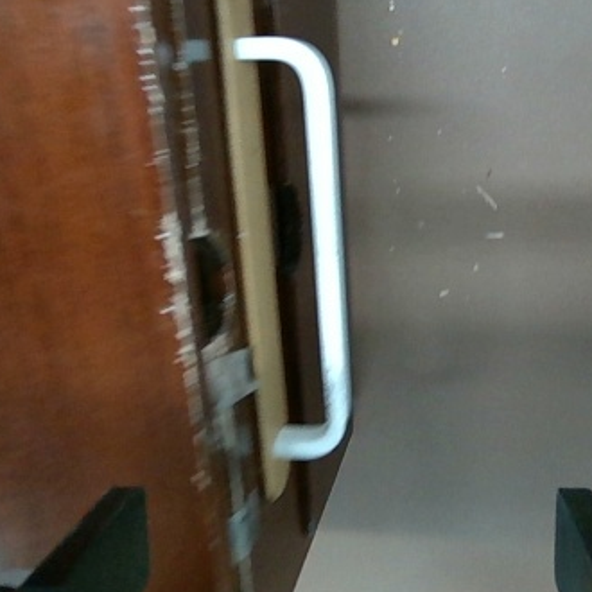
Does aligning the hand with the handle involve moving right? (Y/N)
N
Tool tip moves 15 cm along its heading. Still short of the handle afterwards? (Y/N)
N
